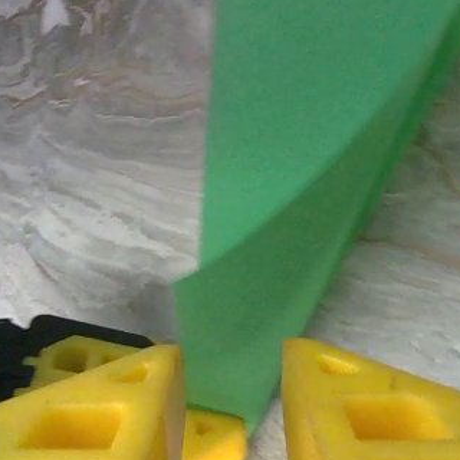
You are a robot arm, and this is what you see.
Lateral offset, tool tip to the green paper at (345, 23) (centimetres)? 2.9 cm right
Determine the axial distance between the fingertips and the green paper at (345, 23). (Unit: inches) about 2.9 in
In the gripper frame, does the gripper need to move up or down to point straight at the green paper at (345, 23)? up
